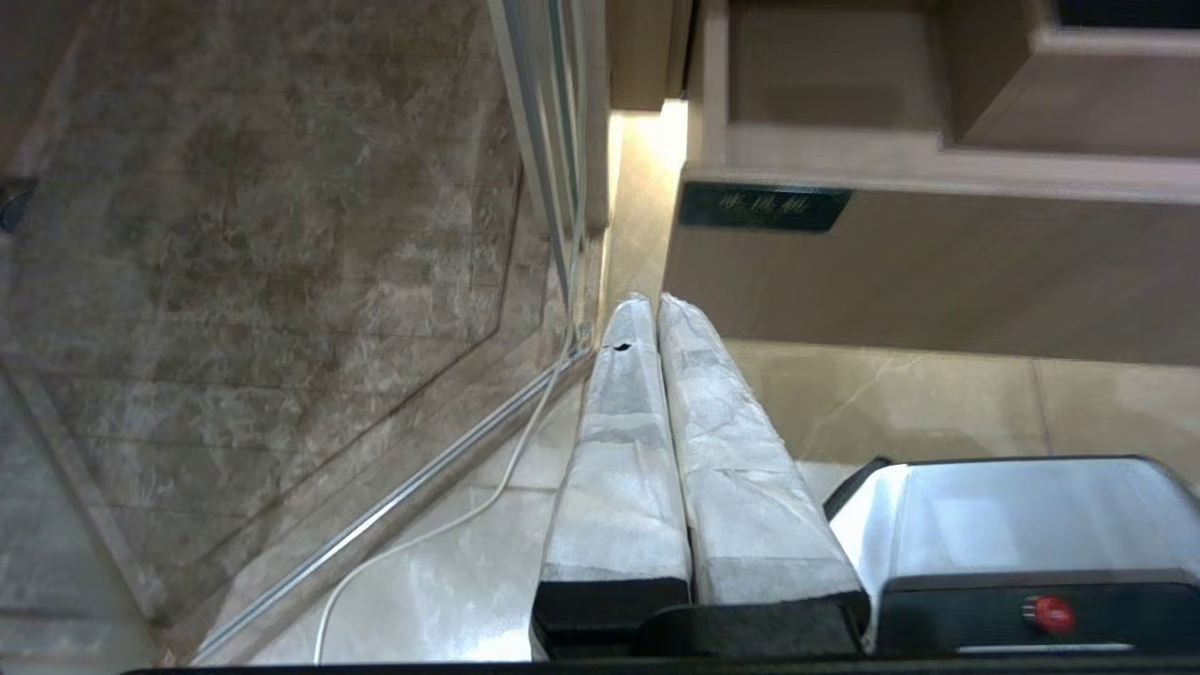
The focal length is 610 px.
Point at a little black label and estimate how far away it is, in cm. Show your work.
Location: (764, 206)
Endpoints: (680, 203), (843, 211)
Size in pixels = sqrt((843 - 680)**2 + (211 - 203)**2) = 163 px
Real size ~ 9.2 cm
Depth = focal length * real size / size in pixels = 610 * 9.2 / 163 = 34.4 cm
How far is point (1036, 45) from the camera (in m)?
0.428
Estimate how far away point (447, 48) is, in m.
0.840
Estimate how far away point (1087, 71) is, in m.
0.455
